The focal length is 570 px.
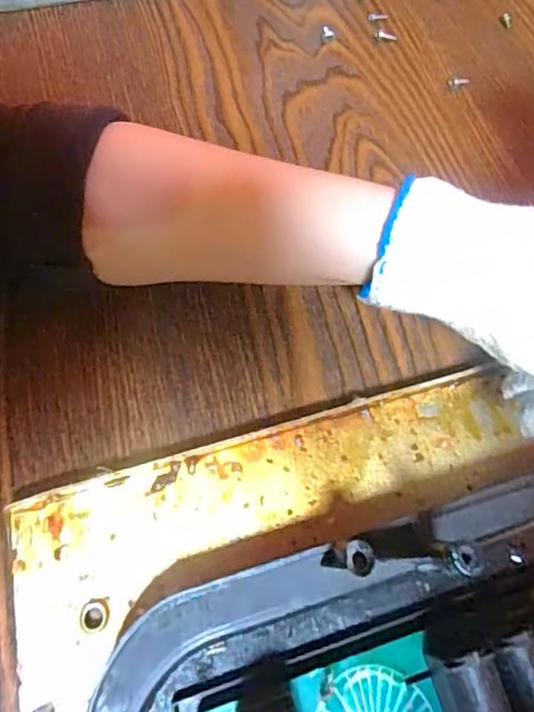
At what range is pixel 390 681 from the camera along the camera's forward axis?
0.759ft

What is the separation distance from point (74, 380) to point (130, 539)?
68 mm

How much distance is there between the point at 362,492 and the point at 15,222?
18.1 cm

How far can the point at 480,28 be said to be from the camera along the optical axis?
0.329 meters

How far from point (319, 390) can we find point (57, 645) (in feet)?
0.434

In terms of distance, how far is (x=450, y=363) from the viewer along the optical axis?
0.275 meters

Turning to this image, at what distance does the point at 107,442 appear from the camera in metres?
0.258

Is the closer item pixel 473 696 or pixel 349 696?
pixel 473 696

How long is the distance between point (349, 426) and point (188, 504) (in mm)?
73

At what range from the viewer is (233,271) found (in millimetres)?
238

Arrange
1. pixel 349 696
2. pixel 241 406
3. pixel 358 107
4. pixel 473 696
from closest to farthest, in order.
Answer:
pixel 473 696, pixel 349 696, pixel 241 406, pixel 358 107

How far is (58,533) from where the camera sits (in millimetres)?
246

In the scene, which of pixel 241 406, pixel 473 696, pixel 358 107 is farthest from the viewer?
pixel 358 107

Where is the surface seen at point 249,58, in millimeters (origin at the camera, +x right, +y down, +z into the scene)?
(-10, -184, 319)

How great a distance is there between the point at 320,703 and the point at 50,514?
0.375 ft

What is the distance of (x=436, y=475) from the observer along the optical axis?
0.260 metres

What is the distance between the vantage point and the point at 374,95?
0.318 m

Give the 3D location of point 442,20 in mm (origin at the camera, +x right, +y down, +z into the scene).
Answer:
(115, -217, 332)

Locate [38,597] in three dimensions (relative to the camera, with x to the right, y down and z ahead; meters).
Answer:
(-0.084, 0.082, 0.240)

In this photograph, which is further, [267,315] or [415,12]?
[415,12]

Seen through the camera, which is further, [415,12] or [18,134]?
[415,12]

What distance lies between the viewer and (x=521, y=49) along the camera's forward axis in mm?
327

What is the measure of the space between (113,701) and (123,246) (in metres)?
0.148
